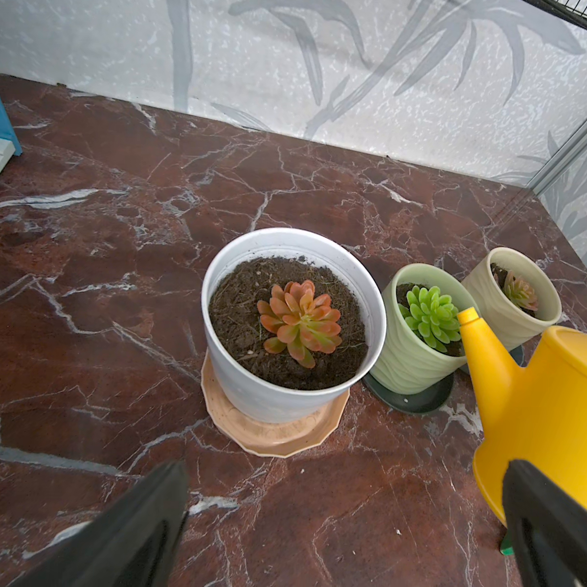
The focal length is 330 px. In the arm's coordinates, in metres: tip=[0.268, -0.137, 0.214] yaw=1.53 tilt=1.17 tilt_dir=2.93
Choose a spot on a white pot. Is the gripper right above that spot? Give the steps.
White pot: at (273, 404)
Where the gripper would land: (240, 532)
Error right in the picture ≈ -0.003 m
Error up in the picture ≈ 0.058 m
Picture right, in the arm's axes = (cos(yaw), sin(yaw)) = (cos(1.53), sin(1.53)) = (0.041, 0.999)
Picture up, in the arm's axes = (-sin(yaw), cos(yaw)) = (-0.999, 0.041)
Move = error right × picture right + error up × picture up = -0.003 × (0.041, 0.999) + 0.058 × (-0.999, 0.041) = (-0.058, -0.001) m
Target = tip + move = (0.268, -0.137) + (-0.058, -0.001) = (0.210, -0.138) m
Length of the move = √((-0.058)² + (-0.001)²) = 0.058 m
Lined up (within 0.02 m)? 0.058 ≥ 0.02, so no
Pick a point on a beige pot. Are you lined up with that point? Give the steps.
Beige pot: at (514, 327)
Where the gripper would land: (240, 532)
Error right in the picture ≈ 0.254 m
Error up in the picture ≈ 0.178 m
Picture right, in the arm's axes = (cos(yaw), sin(yaw)) = (cos(1.53), sin(1.53)) = (0.041, 0.999)
Picture up, in the arm's axes = (-sin(yaw), cos(yaw)) = (-0.999, 0.041)
Move = error right × picture right + error up × picture up = 0.254 × (0.041, 0.999) + 0.178 × (-0.999, 0.041) = (-0.167, 0.261) m
Target = tip + move = (0.268, -0.137) + (-0.167, 0.261) = (0.101, 0.124) m
Length of the move = √((-0.167)² + 0.261²) = 0.310 m
Lined up (within 0.02 m)? 0.310 ≥ 0.02, so no
